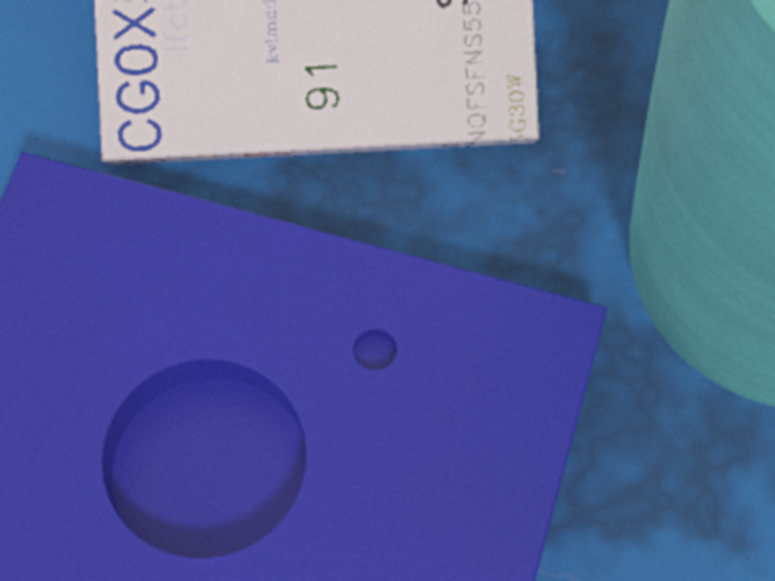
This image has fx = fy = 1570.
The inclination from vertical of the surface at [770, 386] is 4 deg.
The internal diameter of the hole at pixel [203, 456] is 1.7 in.
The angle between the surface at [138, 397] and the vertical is 1 deg.
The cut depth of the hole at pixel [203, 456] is 0.5 in.
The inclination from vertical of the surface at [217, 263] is 90 deg.
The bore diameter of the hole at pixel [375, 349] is 0.4 in.
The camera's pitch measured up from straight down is 22 deg.
